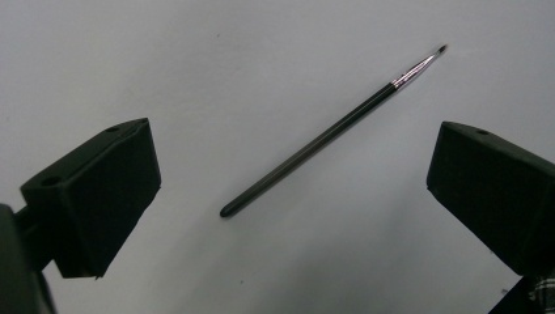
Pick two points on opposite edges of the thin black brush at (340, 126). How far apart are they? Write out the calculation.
Real size ~ 15.5 cm
Edges: (220, 217), (446, 47)
Apparent size = sqrt((446 - 220)**2 + (217 - 47)**2) = 283 px
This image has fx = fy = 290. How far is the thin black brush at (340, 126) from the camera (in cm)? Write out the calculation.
Depth = focal length * real size / apparent size = 290 * 15.5 / 283 = 15.9 cm
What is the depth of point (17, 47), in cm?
17.5
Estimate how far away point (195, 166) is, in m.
0.160
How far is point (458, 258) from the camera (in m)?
0.145
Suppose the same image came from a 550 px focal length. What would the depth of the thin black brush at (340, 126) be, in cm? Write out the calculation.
Depth = focal length * real size / apparent size = 550 * 15.5 / 283 = 30.1 cm
